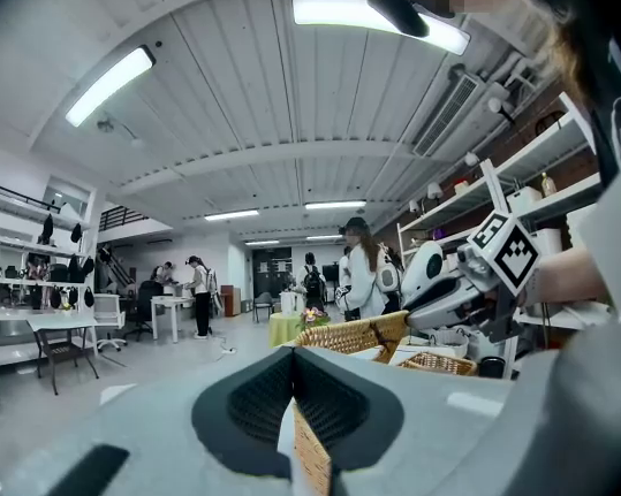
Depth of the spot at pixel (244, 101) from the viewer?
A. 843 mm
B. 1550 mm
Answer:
B
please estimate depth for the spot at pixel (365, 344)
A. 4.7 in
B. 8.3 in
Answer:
B
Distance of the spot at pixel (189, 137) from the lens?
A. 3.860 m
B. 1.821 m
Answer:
B
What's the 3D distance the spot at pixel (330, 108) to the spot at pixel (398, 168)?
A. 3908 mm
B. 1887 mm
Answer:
B
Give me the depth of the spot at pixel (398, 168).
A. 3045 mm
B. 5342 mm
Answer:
A
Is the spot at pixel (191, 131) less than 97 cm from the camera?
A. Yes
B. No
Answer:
B
